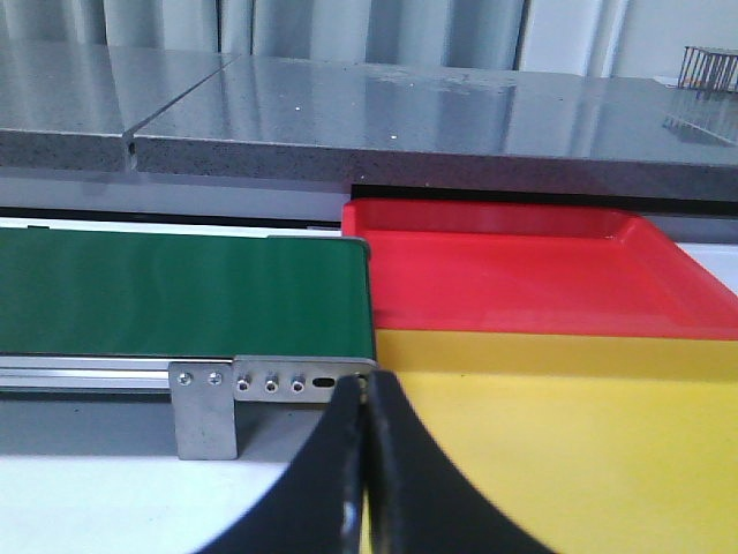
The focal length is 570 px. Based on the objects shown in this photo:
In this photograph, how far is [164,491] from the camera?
31.0cm

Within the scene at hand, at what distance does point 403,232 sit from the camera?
62.1 cm

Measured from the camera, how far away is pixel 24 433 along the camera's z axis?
1.120 feet

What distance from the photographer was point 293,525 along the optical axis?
0.07m

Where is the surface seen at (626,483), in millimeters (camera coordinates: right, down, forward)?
(150, 126, 329)

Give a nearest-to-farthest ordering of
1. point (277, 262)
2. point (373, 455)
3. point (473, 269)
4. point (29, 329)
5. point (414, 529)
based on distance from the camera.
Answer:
point (414, 529) → point (373, 455) → point (29, 329) → point (277, 262) → point (473, 269)

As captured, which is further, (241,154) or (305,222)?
(305,222)

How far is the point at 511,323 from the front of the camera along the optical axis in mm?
412

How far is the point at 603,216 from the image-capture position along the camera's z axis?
618mm

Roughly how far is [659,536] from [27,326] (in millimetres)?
357

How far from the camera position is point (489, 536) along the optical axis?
0.06 m

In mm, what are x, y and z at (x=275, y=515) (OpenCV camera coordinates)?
(-11, 30, 69)

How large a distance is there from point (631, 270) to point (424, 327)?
27.9 cm

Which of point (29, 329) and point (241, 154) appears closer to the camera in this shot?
point (29, 329)

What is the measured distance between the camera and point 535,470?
0.33 meters

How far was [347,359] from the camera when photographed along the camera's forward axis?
306 mm

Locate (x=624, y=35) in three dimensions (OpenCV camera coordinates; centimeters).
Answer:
(51.5, -45.3, 113.9)

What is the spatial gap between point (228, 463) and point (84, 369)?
95 millimetres

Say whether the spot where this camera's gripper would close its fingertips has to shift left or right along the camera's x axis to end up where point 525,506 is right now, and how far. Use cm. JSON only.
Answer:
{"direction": "right", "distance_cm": 8.4}

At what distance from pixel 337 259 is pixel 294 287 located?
51mm

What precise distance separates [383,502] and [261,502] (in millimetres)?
19

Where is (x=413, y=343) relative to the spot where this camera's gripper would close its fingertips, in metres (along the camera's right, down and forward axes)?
(0.031, 0.025, 0.288)

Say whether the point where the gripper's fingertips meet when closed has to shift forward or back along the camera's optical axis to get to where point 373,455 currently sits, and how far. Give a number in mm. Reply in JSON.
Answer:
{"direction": "back", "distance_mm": 24}

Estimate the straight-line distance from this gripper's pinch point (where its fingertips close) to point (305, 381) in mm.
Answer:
196

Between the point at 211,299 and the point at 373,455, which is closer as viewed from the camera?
the point at 373,455

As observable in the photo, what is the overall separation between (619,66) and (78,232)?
1106 mm

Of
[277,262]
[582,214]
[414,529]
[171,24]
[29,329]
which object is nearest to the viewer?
[414,529]
